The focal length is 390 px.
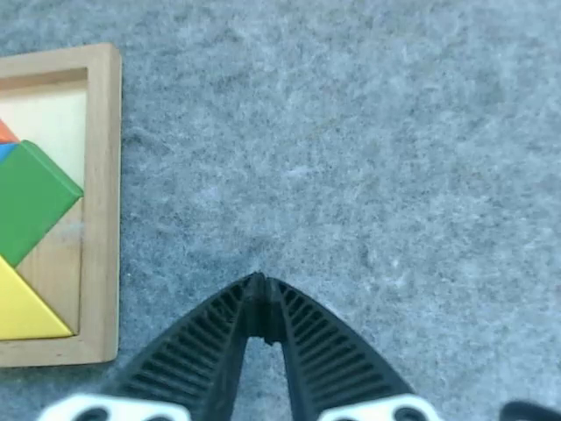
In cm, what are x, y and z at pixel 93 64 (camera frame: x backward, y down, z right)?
(-15.5, -5.7, -7.7)

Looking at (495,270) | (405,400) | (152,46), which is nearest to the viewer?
(405,400)

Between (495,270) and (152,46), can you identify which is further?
(152,46)

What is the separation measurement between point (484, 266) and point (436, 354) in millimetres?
34

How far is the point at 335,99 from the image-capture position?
150 millimetres

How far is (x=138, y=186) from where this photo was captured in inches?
6.00

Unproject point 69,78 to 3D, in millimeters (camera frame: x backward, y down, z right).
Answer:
(-159, -53, -89)

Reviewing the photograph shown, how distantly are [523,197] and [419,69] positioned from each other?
5.9 centimetres

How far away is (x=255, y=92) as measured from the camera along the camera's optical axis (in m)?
0.15

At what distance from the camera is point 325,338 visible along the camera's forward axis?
0.10 meters

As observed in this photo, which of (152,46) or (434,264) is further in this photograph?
(152,46)

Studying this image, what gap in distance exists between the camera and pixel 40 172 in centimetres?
14.7

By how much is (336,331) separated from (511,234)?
0.253ft

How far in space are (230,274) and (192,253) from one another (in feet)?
0.05

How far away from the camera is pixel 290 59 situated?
15.5cm

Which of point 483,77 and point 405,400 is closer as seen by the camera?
point 405,400

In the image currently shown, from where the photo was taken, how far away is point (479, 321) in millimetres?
131

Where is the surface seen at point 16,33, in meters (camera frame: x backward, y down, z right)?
(-0.172, -0.077, -0.120)

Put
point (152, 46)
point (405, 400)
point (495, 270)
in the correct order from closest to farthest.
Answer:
point (405, 400), point (495, 270), point (152, 46)

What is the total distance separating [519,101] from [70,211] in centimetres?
16.7

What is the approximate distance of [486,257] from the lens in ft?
0.44

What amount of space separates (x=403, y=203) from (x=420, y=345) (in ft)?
0.16

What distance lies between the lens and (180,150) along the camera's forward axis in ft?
0.50
